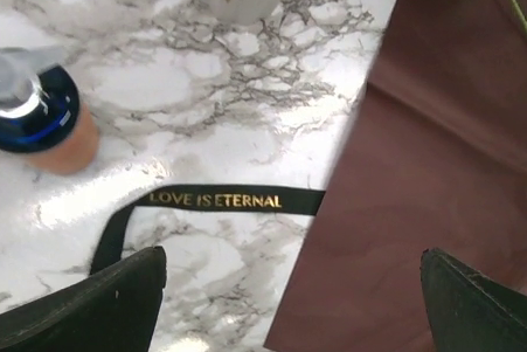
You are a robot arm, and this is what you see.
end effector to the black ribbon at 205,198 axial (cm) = 17.4
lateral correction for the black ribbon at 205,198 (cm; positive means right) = -8.4
